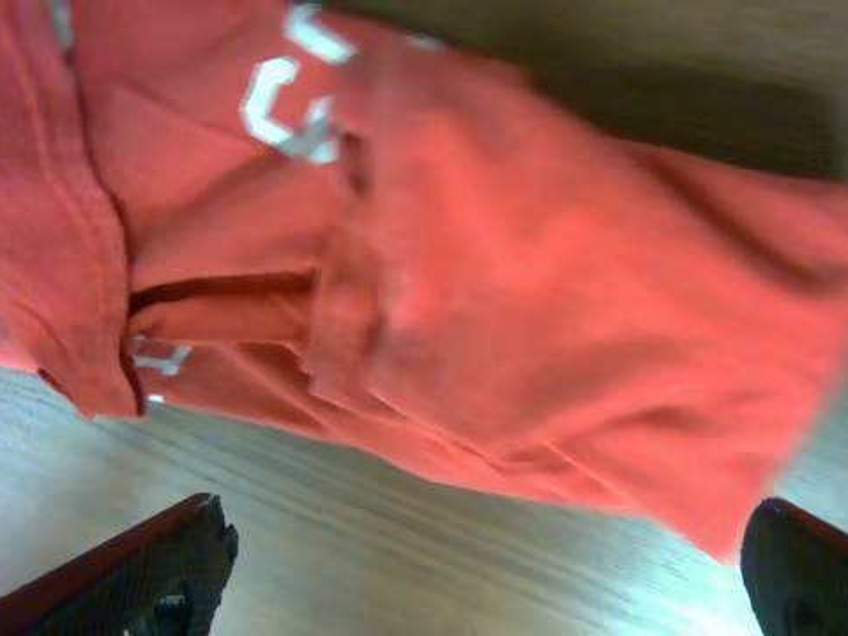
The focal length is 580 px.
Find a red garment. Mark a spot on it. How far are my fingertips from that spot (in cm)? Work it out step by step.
Where the fingertips would meet: pixel (484, 527), depth ≈ 9.5 cm
Red garment: pixel (513, 299), depth ≈ 17.3 cm
Forward = object depth - fingertip depth = 17.3 - 9.5 = 7.8 cm
Right of the fingertips ≈ 0.8 cm
Down from the fingertips ≈ -4.0 cm
Distance = √(forward² + right² + down²) = √(7.8² + 0.8² + (-4.0)²) = 8.8 cm
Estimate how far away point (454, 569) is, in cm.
26.2
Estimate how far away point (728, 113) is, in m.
0.187
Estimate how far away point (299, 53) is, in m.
0.194
